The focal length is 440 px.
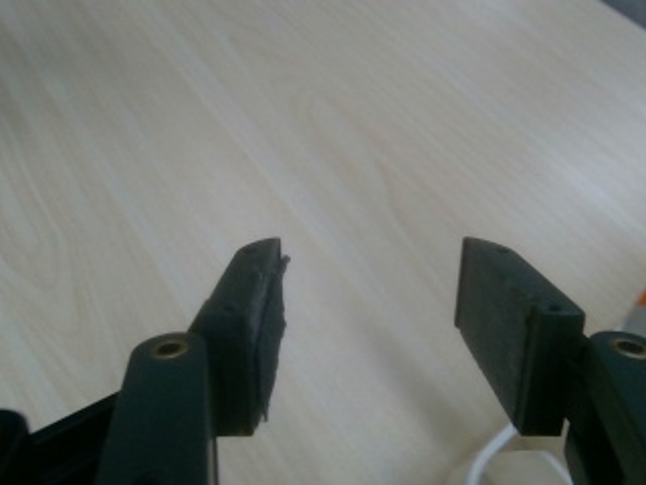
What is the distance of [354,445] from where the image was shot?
7.47 inches

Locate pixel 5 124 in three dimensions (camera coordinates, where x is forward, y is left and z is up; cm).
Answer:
(26.6, 19.2, 7.1)

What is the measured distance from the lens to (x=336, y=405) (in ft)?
0.65

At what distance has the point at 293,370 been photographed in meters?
0.20

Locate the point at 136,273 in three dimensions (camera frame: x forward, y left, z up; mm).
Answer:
(223, 94, -16)

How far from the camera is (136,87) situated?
0.29 m

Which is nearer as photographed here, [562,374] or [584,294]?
[562,374]

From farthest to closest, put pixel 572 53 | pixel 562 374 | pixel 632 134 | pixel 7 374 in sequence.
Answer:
pixel 572 53, pixel 632 134, pixel 7 374, pixel 562 374

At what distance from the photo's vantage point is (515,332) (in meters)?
0.07

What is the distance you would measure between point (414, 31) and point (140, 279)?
290 millimetres

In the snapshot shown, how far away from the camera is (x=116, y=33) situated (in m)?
0.32

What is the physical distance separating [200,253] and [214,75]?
144mm

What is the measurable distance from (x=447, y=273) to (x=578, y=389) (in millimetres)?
174

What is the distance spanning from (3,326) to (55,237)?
0.05m

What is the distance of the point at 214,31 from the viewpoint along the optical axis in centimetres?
33.4

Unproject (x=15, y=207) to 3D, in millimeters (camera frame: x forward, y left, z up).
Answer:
(236, 165, 19)

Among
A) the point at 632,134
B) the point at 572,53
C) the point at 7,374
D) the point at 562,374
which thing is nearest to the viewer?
the point at 562,374

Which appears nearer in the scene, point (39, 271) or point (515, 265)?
point (515, 265)

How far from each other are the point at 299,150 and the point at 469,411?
17.7 cm

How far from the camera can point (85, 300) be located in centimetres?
21.3

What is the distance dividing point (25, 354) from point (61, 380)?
0.02 meters

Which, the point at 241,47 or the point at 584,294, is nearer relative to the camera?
the point at 584,294

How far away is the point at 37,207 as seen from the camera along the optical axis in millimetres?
238
